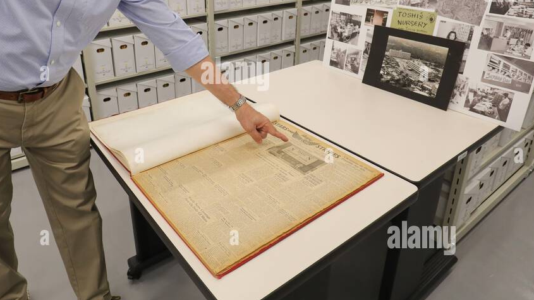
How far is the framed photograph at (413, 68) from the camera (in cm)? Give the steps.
Opposite edges: (367, 56), (457, 78)
True size ≈ 32.2 cm
Size in the image = √((457 − 367)² + (78 − 56)²) = 93 px
Focal length ≈ 400 px
Depth = focal length × true size ÷ size in the image = 400 × 32.2 ÷ 93 = 138.5 cm
